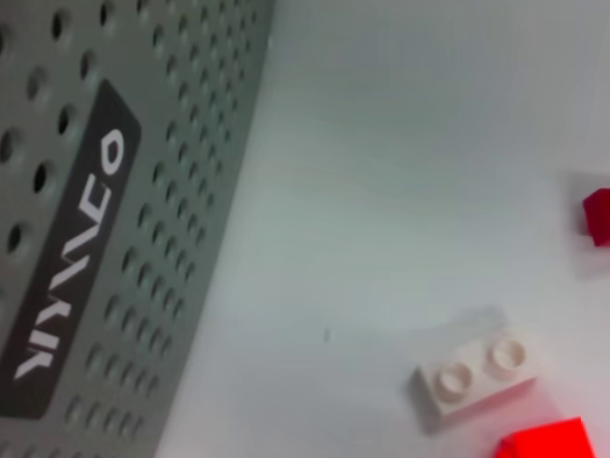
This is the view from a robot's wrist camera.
Find the distance between the surface at column 266, row 319 and the camera. Use inches.
Roughly 8.6 inches from the viewpoint.
What's the distance from my viewpoint to the surface at column 7, row 442? Use inches.
Estimated at 4.5 inches.
how far the surface at column 266, row 319 from the surface at column 464, row 124
Use inches.
Just about 3.6 inches.
